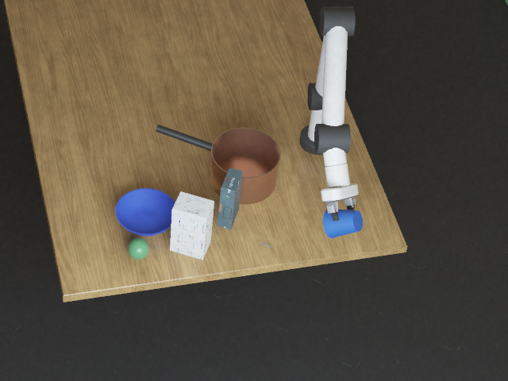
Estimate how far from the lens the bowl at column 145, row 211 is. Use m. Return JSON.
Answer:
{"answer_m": 3.88}
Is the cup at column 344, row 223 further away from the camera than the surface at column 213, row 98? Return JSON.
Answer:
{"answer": false}
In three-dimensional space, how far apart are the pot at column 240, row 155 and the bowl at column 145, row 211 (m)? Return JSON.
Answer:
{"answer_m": 0.36}
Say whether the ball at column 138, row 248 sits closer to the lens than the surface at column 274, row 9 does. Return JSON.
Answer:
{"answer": true}
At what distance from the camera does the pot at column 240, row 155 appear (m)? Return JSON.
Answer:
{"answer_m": 4.06}
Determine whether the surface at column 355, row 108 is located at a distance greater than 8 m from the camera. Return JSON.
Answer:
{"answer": false}
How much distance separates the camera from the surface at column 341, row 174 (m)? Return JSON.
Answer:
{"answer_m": 3.66}
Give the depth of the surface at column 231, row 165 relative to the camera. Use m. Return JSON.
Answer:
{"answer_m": 4.03}
